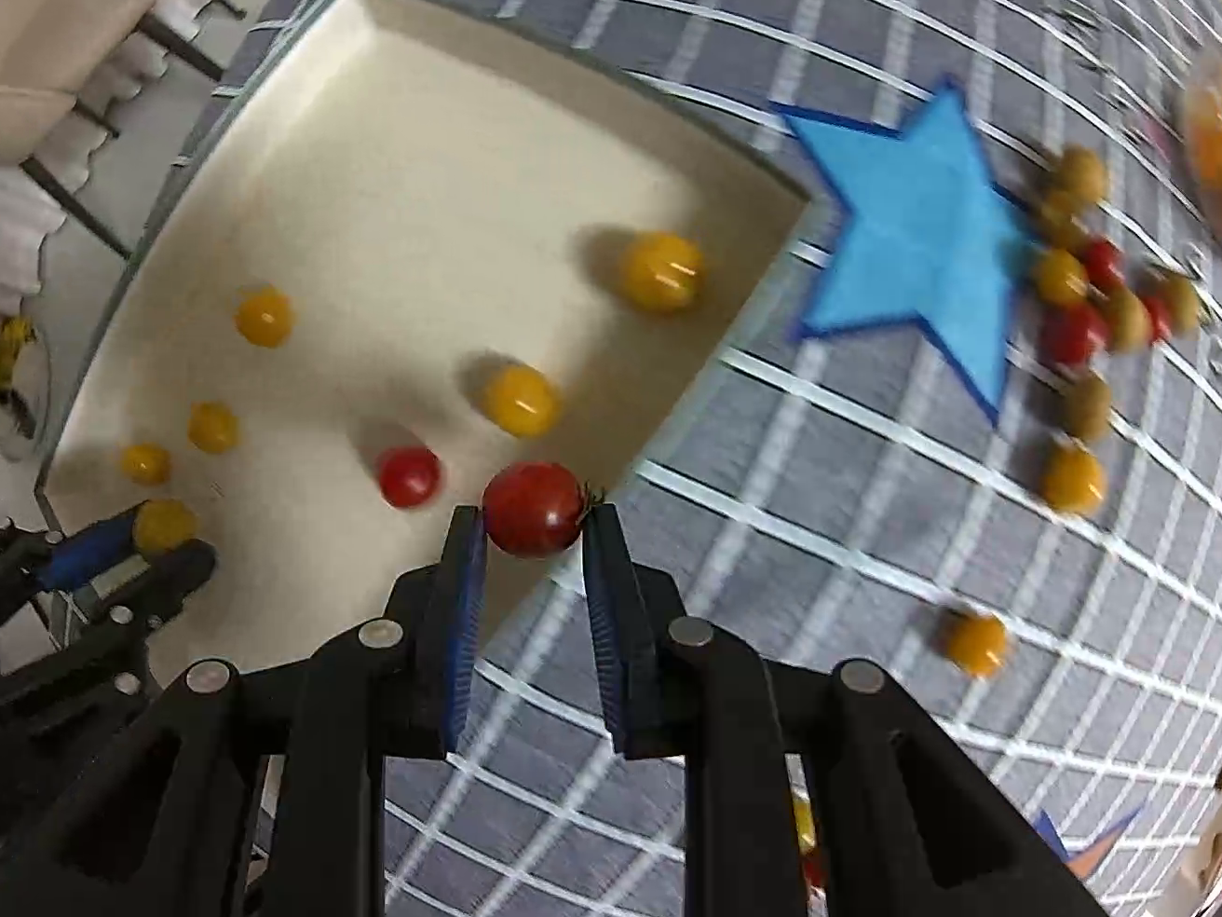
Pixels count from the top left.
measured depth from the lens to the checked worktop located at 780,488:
16.6cm
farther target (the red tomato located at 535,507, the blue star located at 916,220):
the blue star
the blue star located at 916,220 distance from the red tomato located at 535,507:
16.3cm
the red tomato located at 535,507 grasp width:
2.2cm
